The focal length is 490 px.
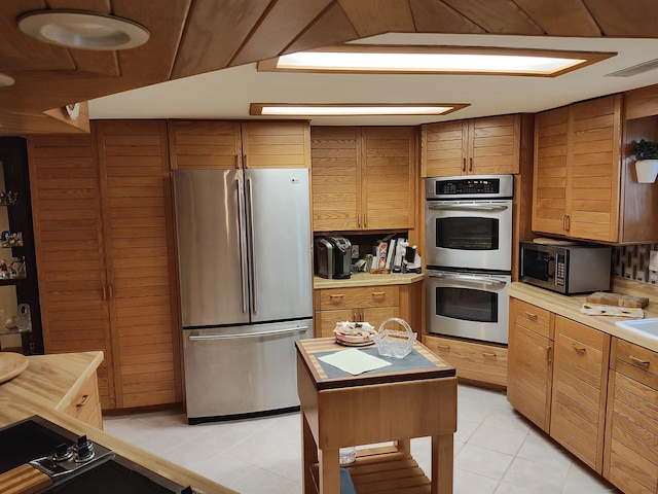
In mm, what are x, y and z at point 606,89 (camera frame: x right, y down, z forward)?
(1554, -885, 2752)

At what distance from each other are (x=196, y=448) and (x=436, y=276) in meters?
2.24

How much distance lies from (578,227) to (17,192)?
384 centimetres

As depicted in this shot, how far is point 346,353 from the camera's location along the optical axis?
2287 millimetres

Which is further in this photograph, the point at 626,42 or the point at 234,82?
the point at 234,82

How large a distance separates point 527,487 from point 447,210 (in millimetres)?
2059

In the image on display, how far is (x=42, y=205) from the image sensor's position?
135 inches

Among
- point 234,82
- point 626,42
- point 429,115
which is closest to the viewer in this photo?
point 626,42

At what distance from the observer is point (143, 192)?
353 cm

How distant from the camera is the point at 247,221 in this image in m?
3.47

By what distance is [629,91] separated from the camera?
9.21 ft

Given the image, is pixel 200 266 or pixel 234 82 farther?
pixel 200 266

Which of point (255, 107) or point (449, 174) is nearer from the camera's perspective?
point (255, 107)

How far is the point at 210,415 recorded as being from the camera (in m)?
3.57

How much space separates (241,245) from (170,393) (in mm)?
1287

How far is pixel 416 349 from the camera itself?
2.35m

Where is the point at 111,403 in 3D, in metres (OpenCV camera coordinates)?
(-1.62, 1.17, 3.65)

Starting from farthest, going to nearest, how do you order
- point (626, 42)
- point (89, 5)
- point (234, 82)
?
point (234, 82) → point (626, 42) → point (89, 5)

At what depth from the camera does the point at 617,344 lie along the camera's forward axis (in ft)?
8.36

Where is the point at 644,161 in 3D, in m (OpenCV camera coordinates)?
(1.80, -0.49, 2.80)

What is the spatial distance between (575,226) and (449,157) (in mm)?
1125

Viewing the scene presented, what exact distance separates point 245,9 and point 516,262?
345 centimetres

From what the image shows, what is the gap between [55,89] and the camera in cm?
108
